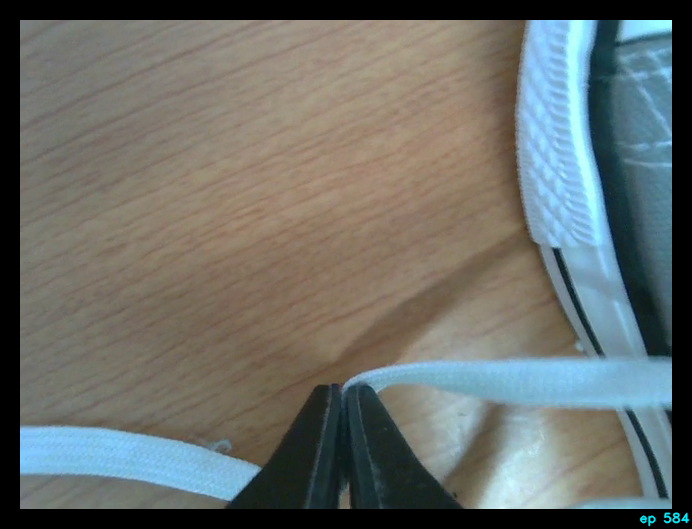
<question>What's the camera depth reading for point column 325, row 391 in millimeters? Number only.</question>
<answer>89</answer>
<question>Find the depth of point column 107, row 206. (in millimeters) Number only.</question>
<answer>95</answer>
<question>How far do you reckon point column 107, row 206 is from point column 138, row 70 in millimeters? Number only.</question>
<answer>34</answer>
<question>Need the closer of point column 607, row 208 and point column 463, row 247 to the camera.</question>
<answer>point column 607, row 208</answer>
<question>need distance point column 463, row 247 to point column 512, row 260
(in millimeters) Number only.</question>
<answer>13</answer>
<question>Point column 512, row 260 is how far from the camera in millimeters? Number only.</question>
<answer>99</answer>
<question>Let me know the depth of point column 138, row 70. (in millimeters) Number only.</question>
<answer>95</answer>
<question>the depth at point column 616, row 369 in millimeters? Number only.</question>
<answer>83</answer>
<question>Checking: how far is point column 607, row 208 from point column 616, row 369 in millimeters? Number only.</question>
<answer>34</answer>
